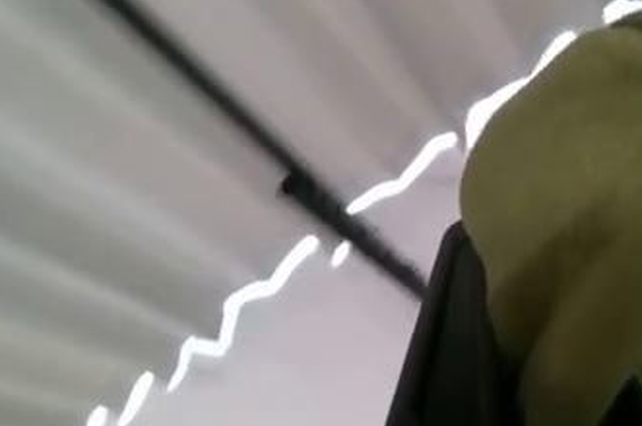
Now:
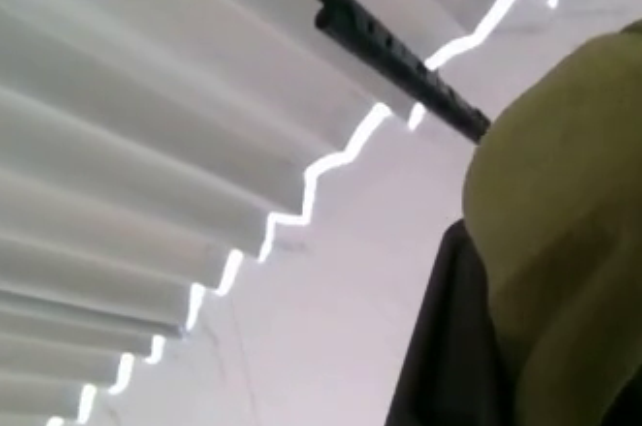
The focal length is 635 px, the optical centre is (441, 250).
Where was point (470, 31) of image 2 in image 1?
[396, 177]
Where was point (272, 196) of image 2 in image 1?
[190, 323]
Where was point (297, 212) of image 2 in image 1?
[215, 339]
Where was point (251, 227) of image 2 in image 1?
[164, 354]
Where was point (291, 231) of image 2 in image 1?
[206, 361]
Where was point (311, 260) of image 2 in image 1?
[225, 390]
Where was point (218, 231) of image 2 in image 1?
[128, 357]
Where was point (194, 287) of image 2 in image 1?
[96, 411]
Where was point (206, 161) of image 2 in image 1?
[127, 286]
